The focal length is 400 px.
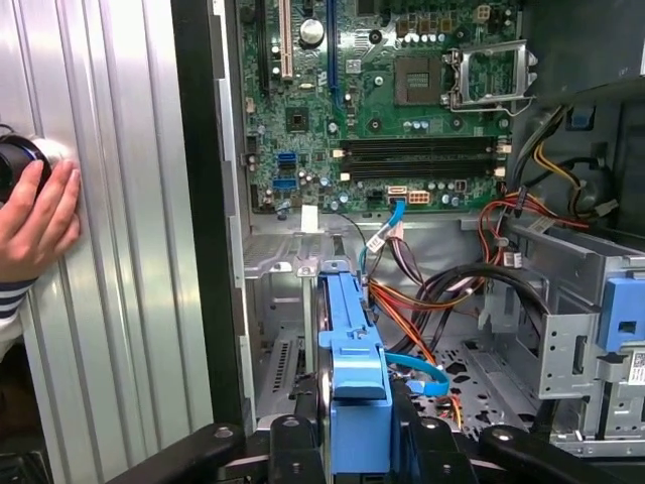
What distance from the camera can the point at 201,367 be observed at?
0.44m

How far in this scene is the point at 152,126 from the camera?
0.39 m

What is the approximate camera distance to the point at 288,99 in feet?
1.18

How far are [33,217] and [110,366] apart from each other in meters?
0.18

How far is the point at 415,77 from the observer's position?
35.3 cm

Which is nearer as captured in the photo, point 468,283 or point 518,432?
point 518,432

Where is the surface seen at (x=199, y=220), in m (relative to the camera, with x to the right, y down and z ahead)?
(-0.070, -0.015, 0.227)

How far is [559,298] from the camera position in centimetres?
29.3

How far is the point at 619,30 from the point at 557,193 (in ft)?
0.57

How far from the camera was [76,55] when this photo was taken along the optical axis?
36.9 centimetres

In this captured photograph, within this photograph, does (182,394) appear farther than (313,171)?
Yes

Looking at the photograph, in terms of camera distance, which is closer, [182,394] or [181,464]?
[181,464]

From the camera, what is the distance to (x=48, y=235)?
37.3 cm

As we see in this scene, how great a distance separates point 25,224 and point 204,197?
9.48 inches

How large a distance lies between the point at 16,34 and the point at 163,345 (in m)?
0.33

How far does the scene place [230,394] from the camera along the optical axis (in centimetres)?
25.2

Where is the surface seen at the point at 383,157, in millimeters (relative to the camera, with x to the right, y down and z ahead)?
(56, -82, 366)

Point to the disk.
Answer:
(348, 323)
